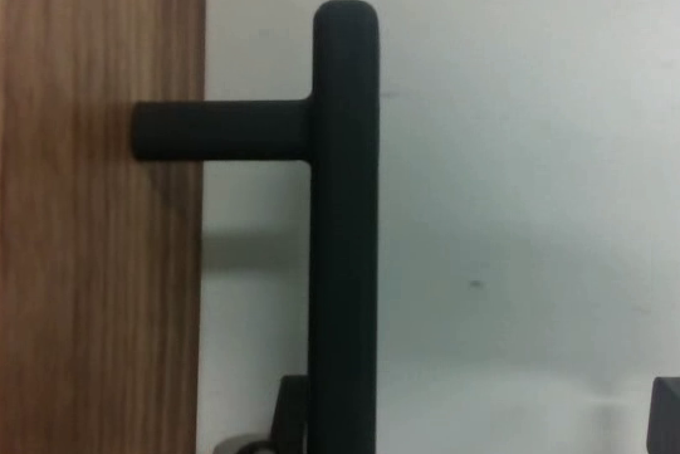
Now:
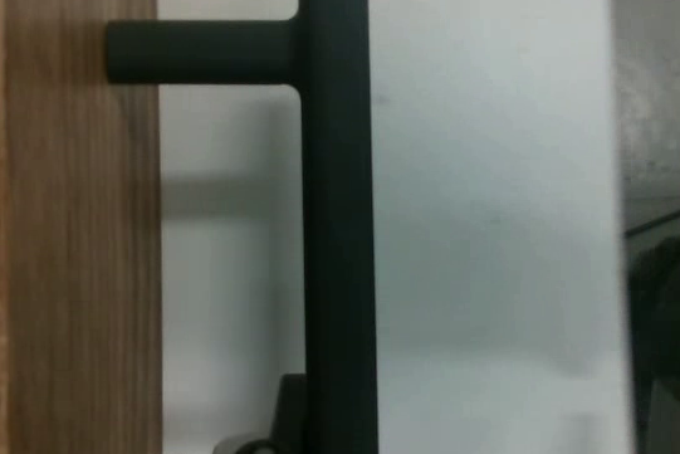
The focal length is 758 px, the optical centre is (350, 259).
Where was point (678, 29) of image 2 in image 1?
out of view
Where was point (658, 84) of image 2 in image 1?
out of view
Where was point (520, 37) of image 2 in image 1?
out of view
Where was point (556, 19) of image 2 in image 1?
out of view
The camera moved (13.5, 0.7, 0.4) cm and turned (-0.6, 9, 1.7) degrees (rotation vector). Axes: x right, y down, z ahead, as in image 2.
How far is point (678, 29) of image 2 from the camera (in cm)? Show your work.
Same point in image 1: out of view, so can't triangulate
Estimated depth: about 84.1 cm
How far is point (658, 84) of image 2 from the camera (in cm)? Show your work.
Same point in image 1: out of view, so can't triangulate
Estimated depth: about 83.7 cm
